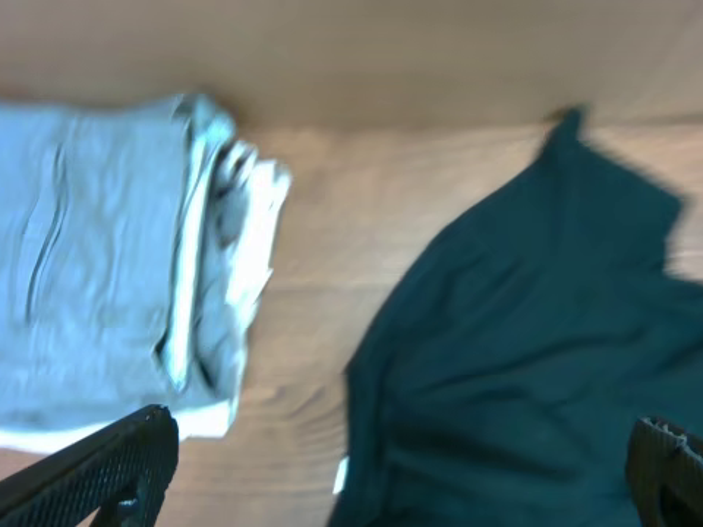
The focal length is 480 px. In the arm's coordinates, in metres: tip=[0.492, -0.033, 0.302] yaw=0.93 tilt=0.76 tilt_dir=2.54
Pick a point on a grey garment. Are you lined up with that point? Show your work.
Grey garment: pixel (62, 177)
Spot straight below the gripper: (413, 419)
Gap right in the image ~ -0.248 m
Gap up in the image ~ 0.159 m
Image right, in the arm's axes = (cos(yaw), sin(yaw)) = (cos(0.93), sin(0.93)) = (0.598, 0.802)
Image up, in the arm's axes = (-sin(yaw), cos(yaw)) = (-0.802, 0.598)
Move = gap right * image right + gap up * image up = -0.248 * (0.598, 0.802) + 0.159 * (-0.802, 0.598) = (-0.276, -0.104) m
New position = tip + move = (0.492, -0.033) + (-0.276, -0.104) = (0.216, -0.137) m
Length of the move = sqrt((-0.276)**2 + (-0.104)**2) = 0.295 m
Lined up (within 0.02 m)? 0.295 >= 0.02, so no
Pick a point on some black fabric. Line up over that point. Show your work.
Black fabric: pixel (541, 341)
Spot straight below the gripper: (413, 419)
Gap right in the image ~ 0.108 m
Gap up in the image ~ 0.064 m
Image right, in the arm's axes = (cos(yaw), sin(yaw)) = (cos(0.93), sin(0.93)) = (0.598, 0.802)
Image up, in the arm's axes = (-sin(yaw), cos(yaw)) = (-0.802, 0.598)
Move = gap right * image right + gap up * image up = 0.108 * (0.598, 0.802) + 0.064 * (-0.802, 0.598) = (0.013, 0.125) m
New position = tip + move = (0.492, -0.033) + (0.013, 0.125) = (0.505, 0.092) m
Length of the move = sqrt(0.013**2 + 0.125**2) = 0.126 m
Already lined up (within 0.02 m)? 0.126 >= 0.02, so no
